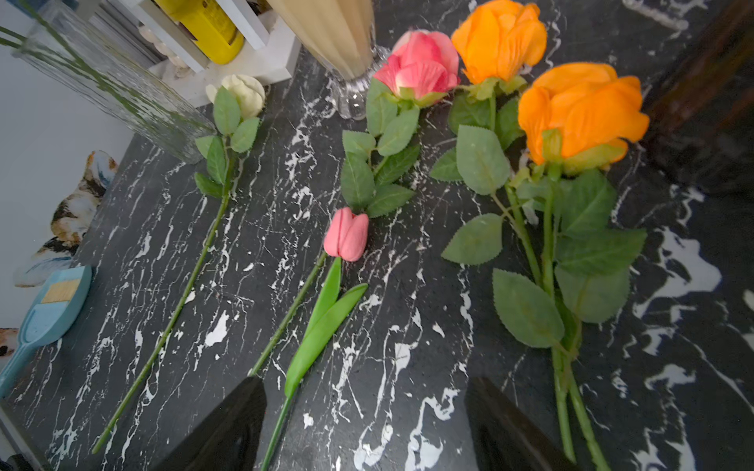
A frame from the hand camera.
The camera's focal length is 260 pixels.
Edge to edge, the pink tulip spans thirty-five millimetres.
